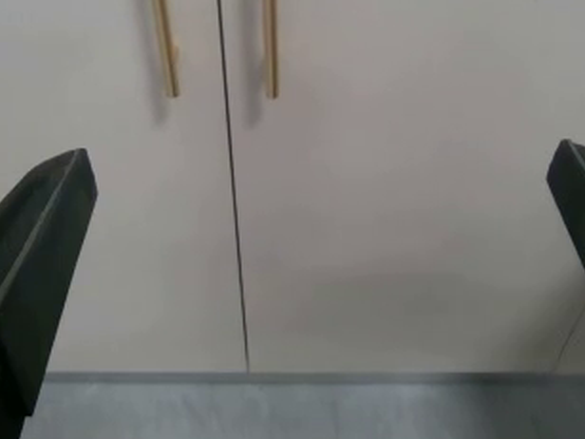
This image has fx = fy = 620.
Could you estimate how far the spot at pixel (432, 329) is from the camera? Give it in cm.
67.0

hey which is further back, the spot at pixel (502, 162) or the spot at pixel (485, 297)
spot at pixel (485, 297)

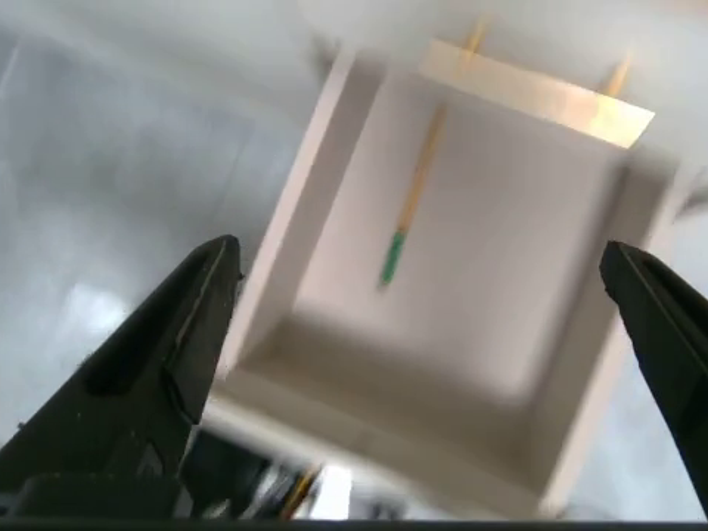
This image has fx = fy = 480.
Could you estimate how far the spot at pixel (11, 195) is from the camera? Give it in cm.
106.0

hey which is further back, the spot at pixel (388, 370) or the spot at pixel (606, 437)
spot at pixel (606, 437)

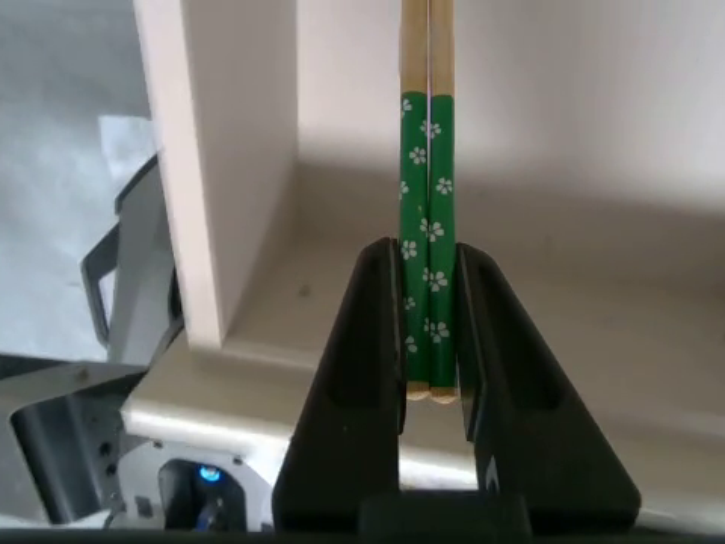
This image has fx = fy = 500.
Could you estimate how far the spot at pixel (83, 234) is from the camera? Give it in cm.
89.1

hey which is further back, the spot at pixel (6, 327) or the spot at pixel (577, 174)
spot at pixel (6, 327)

